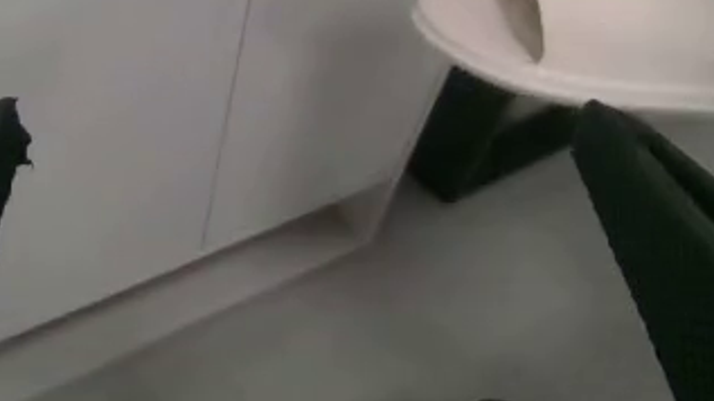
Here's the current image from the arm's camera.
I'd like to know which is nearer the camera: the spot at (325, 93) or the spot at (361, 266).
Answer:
spot at (325, 93)
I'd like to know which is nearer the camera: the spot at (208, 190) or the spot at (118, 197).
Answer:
spot at (118, 197)
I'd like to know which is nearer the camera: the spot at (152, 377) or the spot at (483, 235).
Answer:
spot at (152, 377)
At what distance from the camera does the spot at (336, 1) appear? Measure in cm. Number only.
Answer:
45.8
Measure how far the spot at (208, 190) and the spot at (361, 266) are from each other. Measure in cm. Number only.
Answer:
30.8
